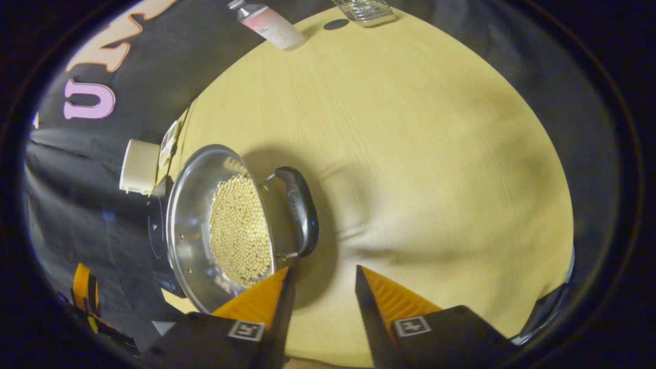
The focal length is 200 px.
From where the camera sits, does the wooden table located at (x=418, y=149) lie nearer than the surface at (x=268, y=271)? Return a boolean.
true
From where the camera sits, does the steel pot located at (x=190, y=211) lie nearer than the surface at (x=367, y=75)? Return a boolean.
false
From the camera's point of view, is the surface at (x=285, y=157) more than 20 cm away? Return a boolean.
true
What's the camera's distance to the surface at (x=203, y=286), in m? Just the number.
0.248
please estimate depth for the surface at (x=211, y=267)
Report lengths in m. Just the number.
0.280
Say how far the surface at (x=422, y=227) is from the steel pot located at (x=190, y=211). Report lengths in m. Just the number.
0.355
